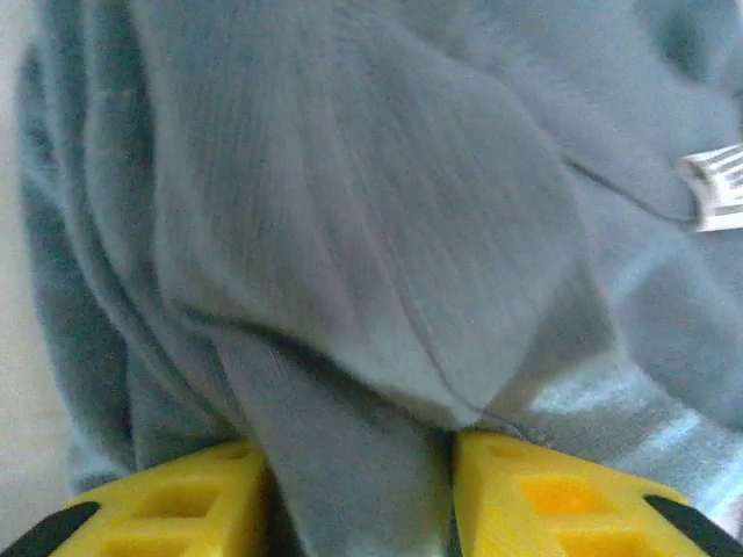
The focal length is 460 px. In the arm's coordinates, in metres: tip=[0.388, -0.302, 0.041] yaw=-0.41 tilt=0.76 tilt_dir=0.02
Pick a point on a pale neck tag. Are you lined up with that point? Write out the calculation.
Pale neck tag: at (713, 173)
Going straight down, the gripper lands at: (368, 452)
Offset right in the image ≈ 0.102 m
Offset up in the image ≈ 0.057 m
Image right, in the arm's axes = (cos(yaw), sin(yaw)) = (cos(-0.41), sin(-0.41)) = (0.917, -0.399)
Image up, in the arm's axes = (-sin(yaw), cos(yaw)) = (0.399, 0.917)
Move = offset right × image right + offset up × image up = 0.102 × (0.917, -0.399) + 0.057 × (0.399, 0.917) = (0.116, 0.012) m
Goal = tip + move = (0.388, -0.302) + (0.116, 0.012) = (0.504, -0.290) m
Distance to move = √(0.116² + 0.012²) = 0.117 m
Lined up (within 0.02 m)? 0.117 ≥ 0.02, so no
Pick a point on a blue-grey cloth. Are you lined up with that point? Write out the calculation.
Blue-grey cloth: at (341, 232)
Going straight down, the gripper lands at: (368, 452)
Offset right in the image ≈ -0.011 m
Offset up in the image ≈ 0.045 m
Image right, in the arm's axes = (cos(yaw), sin(yaw)) = (cos(-0.41), sin(-0.41)) = (0.917, -0.399)
Image up, in the arm's axes = (-sin(yaw), cos(yaw)) = (0.399, 0.917)
Move = offset right × image right + offset up × image up = -0.011 × (0.917, -0.399) + 0.045 × (0.399, 0.917) = (0.008, 0.046) m
Goal = tip + move = (0.388, -0.302) + (0.008, 0.046) = (0.396, -0.256) m
Distance to move = √(0.008² + 0.046²) = 0.047 m
Lined up (within 0.02 m)? 0.047 ≥ 0.02, so no
